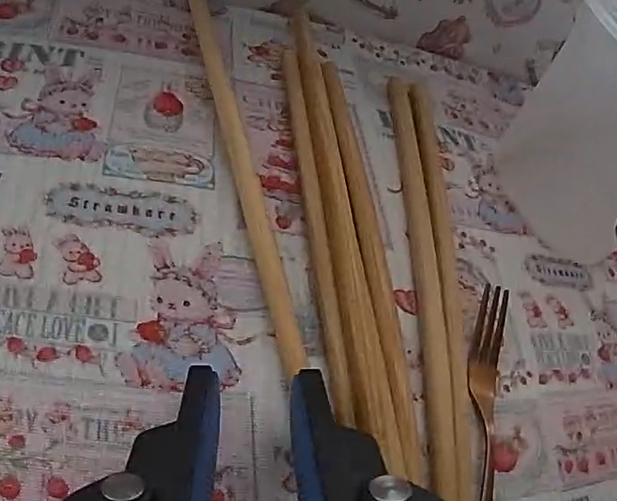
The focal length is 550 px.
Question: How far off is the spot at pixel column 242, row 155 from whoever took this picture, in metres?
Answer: I'd estimate 0.177 m.

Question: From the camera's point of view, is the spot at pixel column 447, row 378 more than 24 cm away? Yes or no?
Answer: no

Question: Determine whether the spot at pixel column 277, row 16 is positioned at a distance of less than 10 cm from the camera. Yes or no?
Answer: no

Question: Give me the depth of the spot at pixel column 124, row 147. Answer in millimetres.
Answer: I'd say 165 mm.

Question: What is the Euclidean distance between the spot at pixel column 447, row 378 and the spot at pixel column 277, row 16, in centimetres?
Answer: It comes to 17.7 cm.

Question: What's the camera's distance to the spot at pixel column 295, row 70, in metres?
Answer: It's roughly 0.219 m from the lens.

